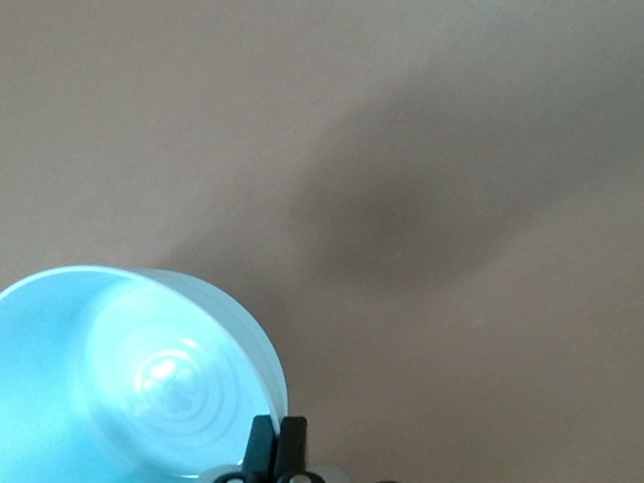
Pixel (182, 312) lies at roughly 8.0 in from the camera.
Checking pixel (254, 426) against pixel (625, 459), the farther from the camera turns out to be pixel (625, 459).
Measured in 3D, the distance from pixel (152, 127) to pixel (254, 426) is 8.6 in.
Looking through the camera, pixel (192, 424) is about 8.2 in away.
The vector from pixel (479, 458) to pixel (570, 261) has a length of 5.9 in.
